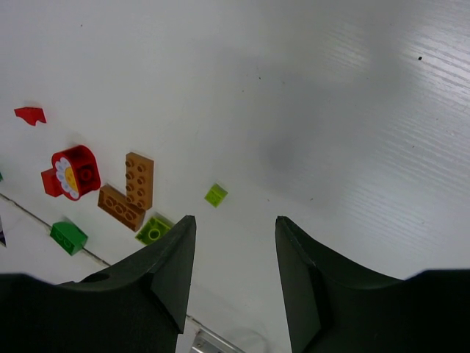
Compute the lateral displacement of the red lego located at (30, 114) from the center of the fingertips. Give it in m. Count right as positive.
-0.253
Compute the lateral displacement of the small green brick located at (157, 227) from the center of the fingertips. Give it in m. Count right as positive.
-0.095
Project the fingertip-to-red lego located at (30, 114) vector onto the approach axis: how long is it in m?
0.212
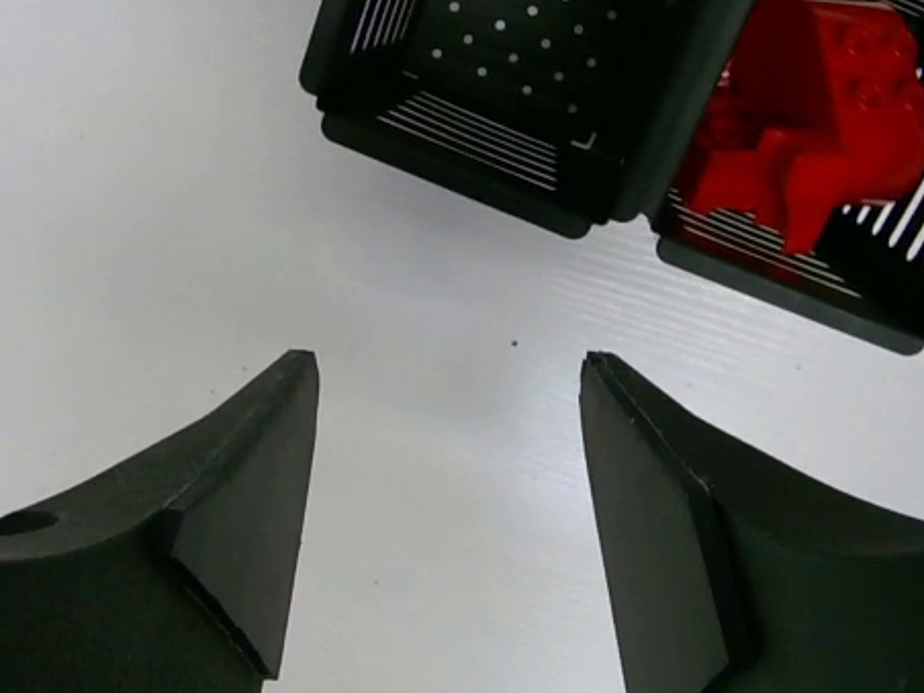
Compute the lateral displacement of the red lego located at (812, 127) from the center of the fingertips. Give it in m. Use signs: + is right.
+0.100
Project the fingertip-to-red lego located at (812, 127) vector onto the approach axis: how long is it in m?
0.088
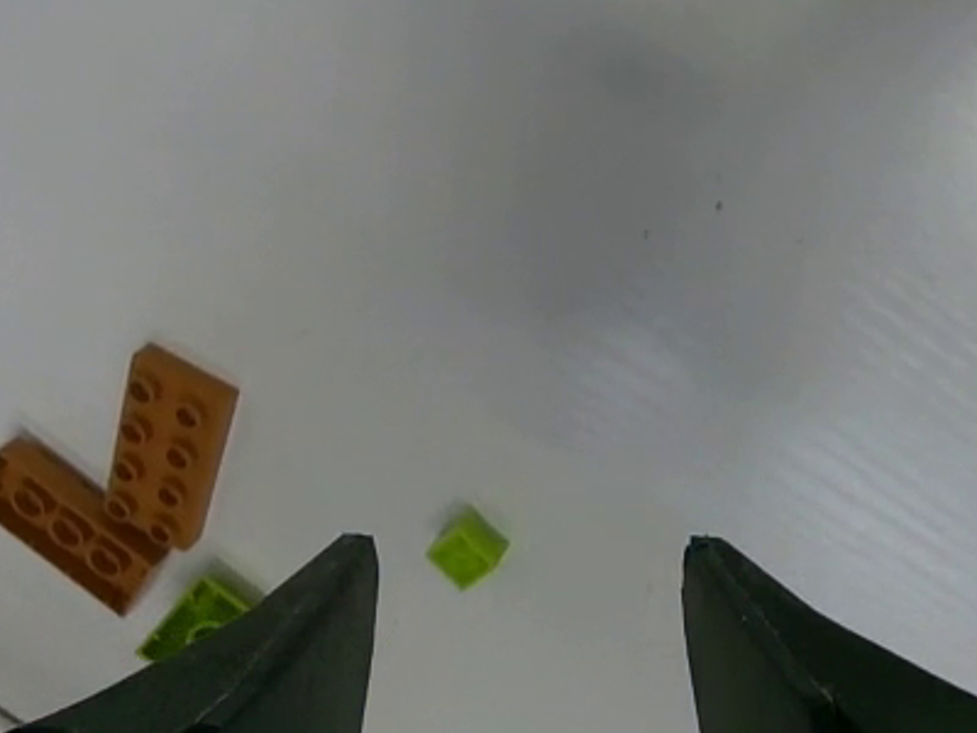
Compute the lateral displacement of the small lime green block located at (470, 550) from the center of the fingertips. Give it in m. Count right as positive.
-0.018
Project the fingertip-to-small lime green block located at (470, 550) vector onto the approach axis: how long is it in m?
0.071
